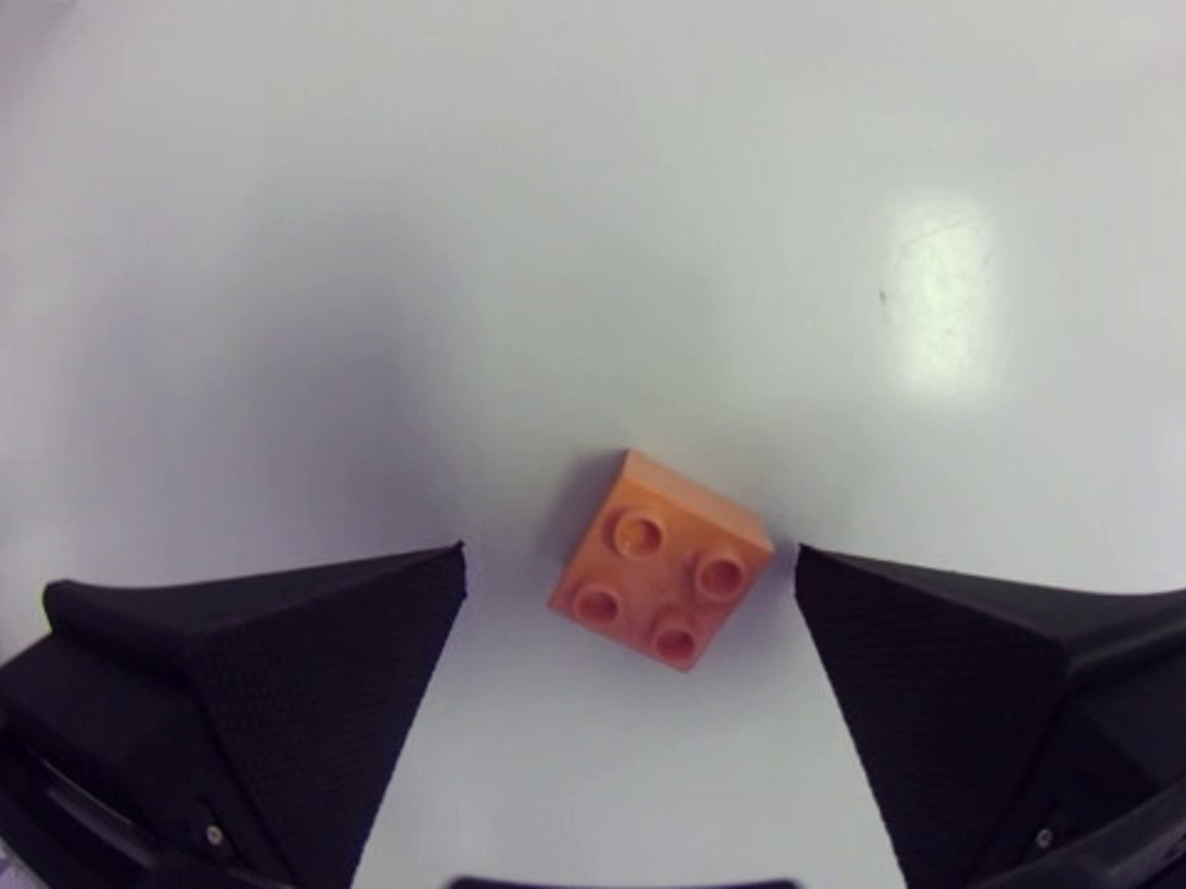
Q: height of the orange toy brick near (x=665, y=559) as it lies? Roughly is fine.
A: about 2 cm
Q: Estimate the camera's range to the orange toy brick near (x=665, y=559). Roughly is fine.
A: about 10 cm
